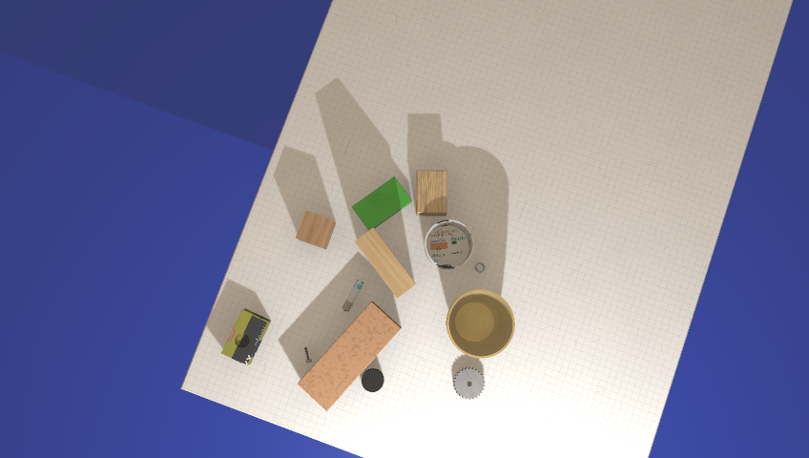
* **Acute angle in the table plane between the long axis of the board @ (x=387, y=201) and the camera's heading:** 55°
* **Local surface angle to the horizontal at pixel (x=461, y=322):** 0°
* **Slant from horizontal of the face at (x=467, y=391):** 1°
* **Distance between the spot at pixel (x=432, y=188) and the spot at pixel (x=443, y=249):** 8.5 cm
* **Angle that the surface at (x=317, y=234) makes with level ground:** 0°
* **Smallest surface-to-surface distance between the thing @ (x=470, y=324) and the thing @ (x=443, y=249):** 3.5 cm
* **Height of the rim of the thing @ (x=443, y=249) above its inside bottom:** 4.2 cm
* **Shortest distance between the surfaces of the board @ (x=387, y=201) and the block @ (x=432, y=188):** 0.6 cm
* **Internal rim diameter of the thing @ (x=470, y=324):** 7.8 cm
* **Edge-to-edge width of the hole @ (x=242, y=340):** 1.9 cm
